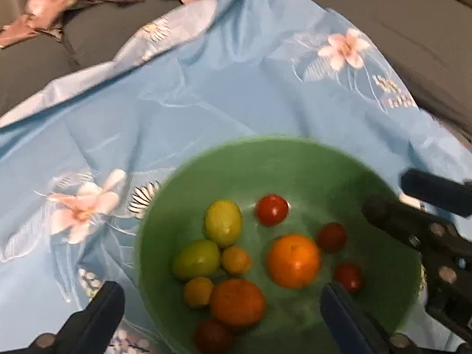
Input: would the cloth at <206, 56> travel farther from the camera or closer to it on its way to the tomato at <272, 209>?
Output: Closer.
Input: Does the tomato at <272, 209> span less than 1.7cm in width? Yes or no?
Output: No.
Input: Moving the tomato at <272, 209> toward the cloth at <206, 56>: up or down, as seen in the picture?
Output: Up.
